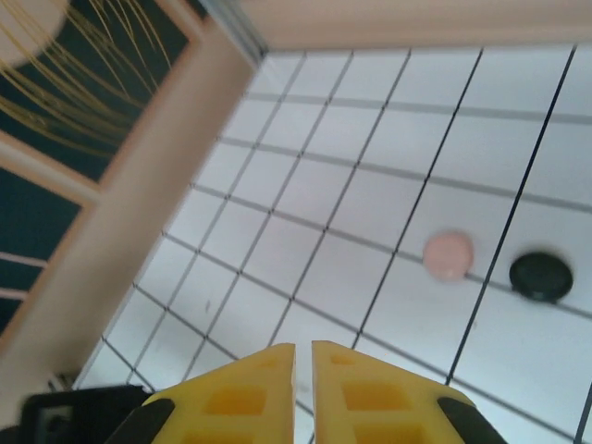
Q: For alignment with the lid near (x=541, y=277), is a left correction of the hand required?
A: No.
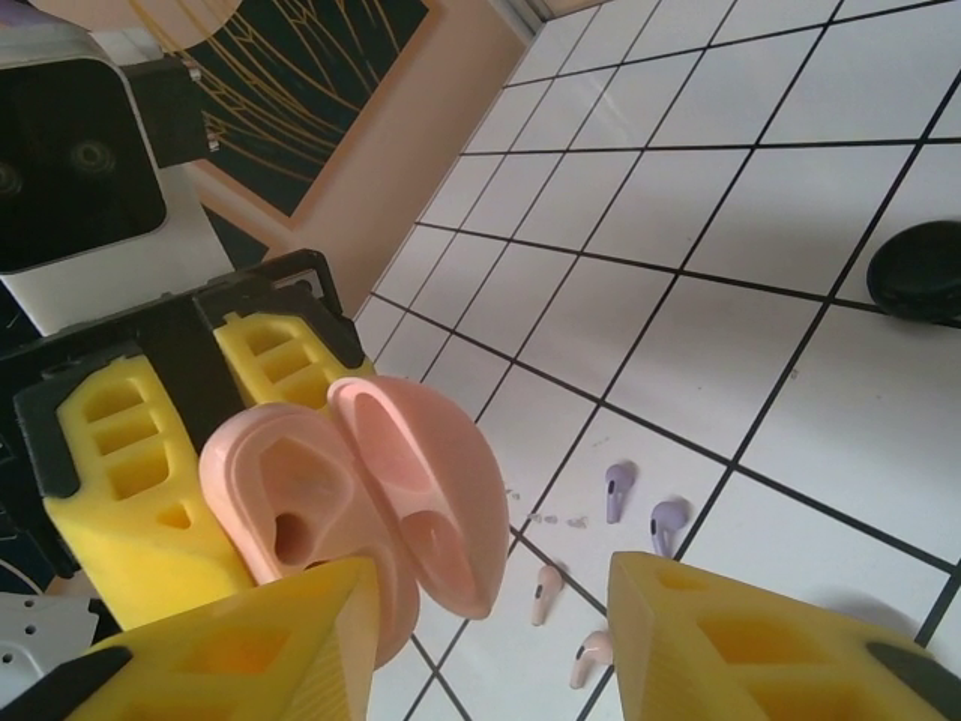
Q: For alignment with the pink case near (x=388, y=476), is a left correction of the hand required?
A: Yes.
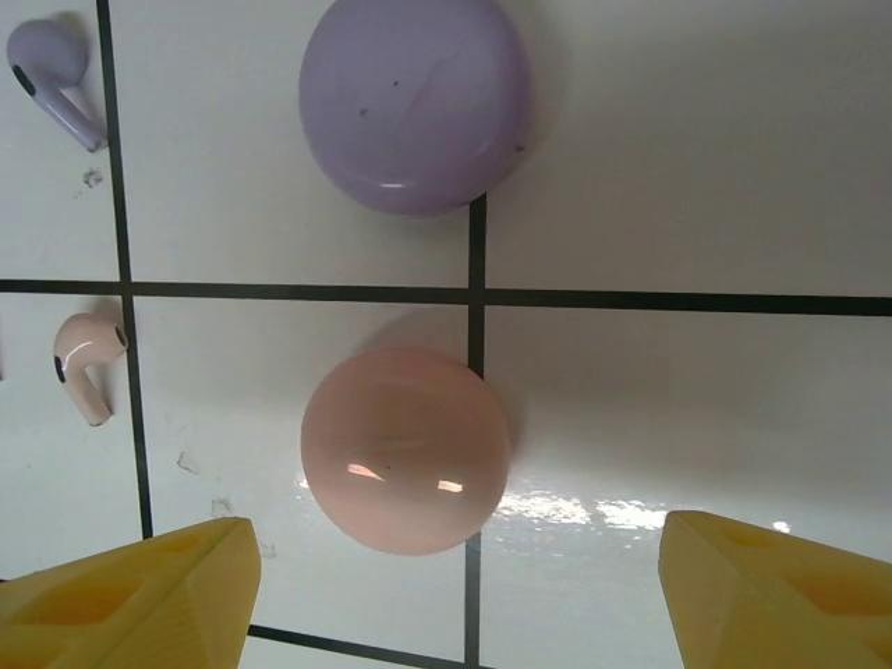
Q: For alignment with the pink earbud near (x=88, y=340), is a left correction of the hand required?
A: Yes.
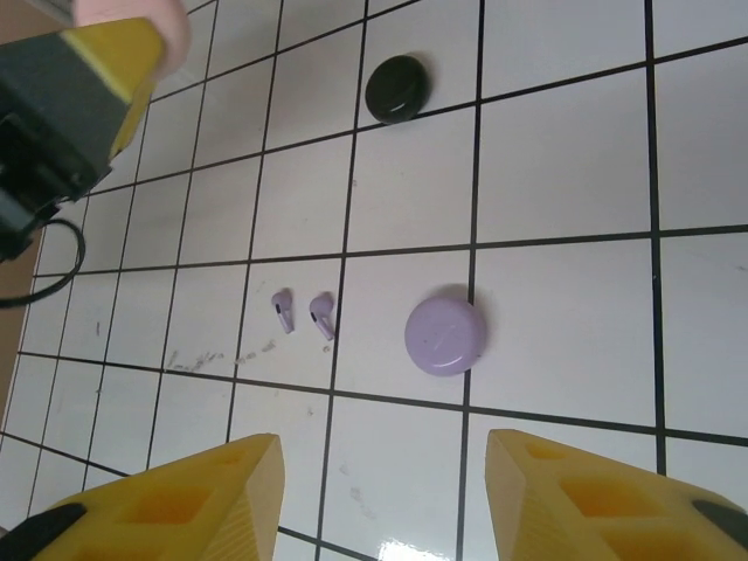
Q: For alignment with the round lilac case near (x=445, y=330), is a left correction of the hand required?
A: No.
